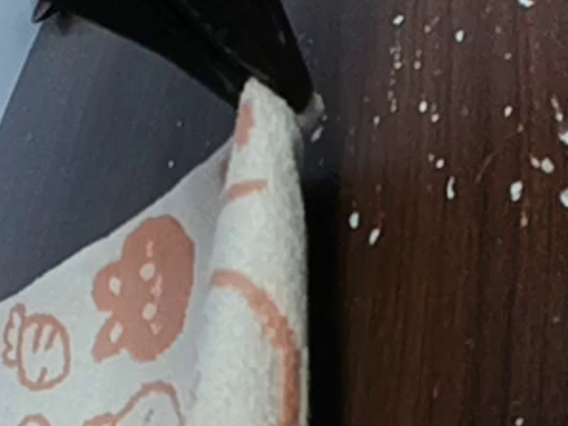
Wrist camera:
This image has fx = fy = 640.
What depth does the camera see point <511, 321> at? Roughly is fine.
Answer:
The camera is 12 cm from point <511, 321>.
What depth does the camera see point <102, 20> at? Roughly is fine.
Answer:
The camera is 14 cm from point <102, 20>.
What depth does the camera see point <305, 75> at? Roughly is fine.
Answer:
The camera is 16 cm from point <305, 75>.
What depth does the camera see point <255, 119> at? Roughly is fine.
Answer:
The camera is 14 cm from point <255, 119>.
